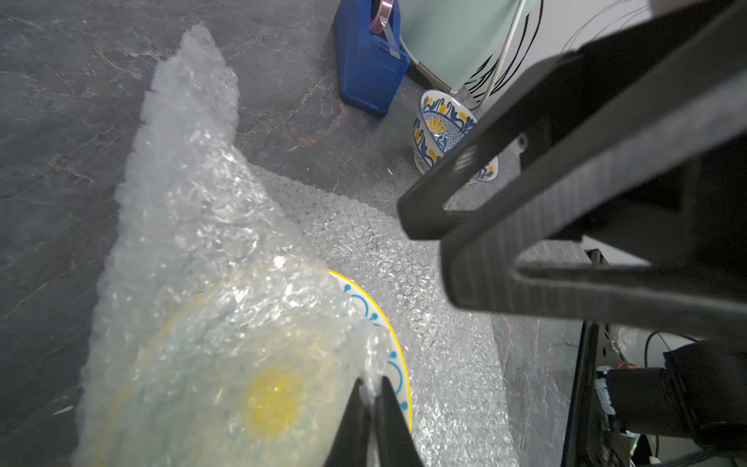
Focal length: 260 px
Are my finger tips less than 10 cm off from the tape dispenser? Return JSON.
Answer: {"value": false}
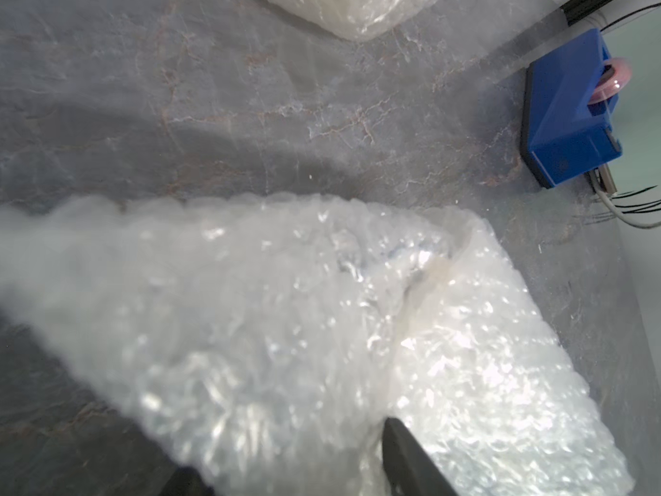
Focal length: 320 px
Are my finger tips less than 60 cm off from the blue tape dispenser near (x=567, y=108)? Return JSON.
Answer: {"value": true}
